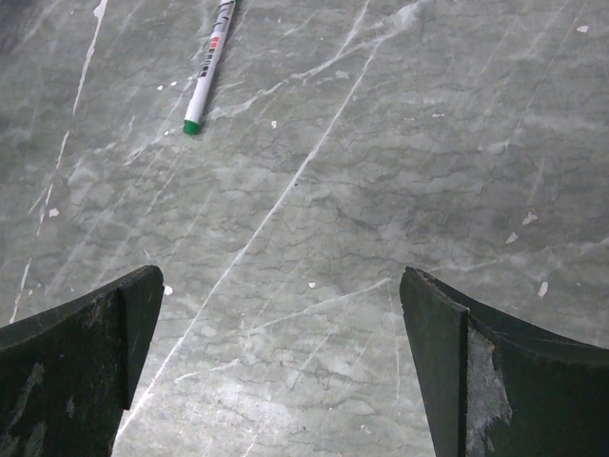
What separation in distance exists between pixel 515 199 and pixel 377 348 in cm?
11.7

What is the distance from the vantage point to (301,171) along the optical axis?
0.27 meters

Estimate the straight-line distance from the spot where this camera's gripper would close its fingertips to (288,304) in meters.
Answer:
0.11

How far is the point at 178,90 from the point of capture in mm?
293

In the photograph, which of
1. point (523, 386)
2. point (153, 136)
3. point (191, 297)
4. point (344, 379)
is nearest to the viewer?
point (523, 386)

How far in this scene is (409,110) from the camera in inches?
10.09

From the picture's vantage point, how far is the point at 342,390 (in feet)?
0.80

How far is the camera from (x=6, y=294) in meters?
0.30

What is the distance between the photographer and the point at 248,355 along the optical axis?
257 millimetres

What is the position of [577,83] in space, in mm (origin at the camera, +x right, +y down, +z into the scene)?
(157, -83, 238)

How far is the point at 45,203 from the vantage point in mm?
304

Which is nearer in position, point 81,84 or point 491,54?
point 491,54

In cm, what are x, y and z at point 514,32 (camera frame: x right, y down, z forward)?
(12.7, -11.8, 24.9)

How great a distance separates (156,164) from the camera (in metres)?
0.29

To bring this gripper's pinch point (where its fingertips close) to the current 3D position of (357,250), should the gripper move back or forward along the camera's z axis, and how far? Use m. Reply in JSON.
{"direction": "forward", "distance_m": 0.102}

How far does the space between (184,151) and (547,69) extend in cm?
23.4

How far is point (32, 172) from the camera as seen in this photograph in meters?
0.31

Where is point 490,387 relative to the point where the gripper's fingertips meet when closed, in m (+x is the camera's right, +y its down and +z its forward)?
(0.045, 0.013, -0.067)

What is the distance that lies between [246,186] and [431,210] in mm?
118

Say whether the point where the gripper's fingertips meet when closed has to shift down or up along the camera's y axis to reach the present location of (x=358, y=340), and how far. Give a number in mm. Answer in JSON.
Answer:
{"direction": "down", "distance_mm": 48}

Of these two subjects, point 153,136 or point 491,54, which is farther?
point 153,136

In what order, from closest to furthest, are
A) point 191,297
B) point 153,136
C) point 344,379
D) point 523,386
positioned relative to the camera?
point 523,386, point 344,379, point 191,297, point 153,136

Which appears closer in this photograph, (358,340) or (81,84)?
(358,340)

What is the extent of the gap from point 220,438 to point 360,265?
138 millimetres

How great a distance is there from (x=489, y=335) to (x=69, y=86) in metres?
0.34

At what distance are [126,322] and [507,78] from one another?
0.24 metres

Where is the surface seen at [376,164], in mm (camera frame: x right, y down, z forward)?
(44, -40, 256)
